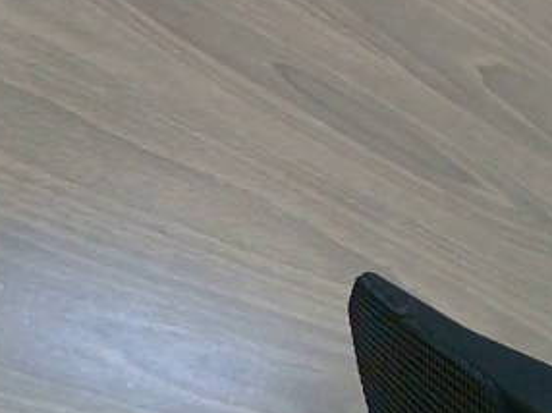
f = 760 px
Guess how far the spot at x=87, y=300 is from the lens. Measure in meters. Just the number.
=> 0.294
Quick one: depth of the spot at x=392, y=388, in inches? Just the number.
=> 5.1
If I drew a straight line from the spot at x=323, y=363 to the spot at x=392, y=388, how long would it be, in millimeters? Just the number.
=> 240
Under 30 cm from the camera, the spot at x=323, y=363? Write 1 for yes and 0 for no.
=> 0
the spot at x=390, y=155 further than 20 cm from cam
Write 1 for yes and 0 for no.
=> 1
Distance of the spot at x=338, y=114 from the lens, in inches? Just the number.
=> 15.5
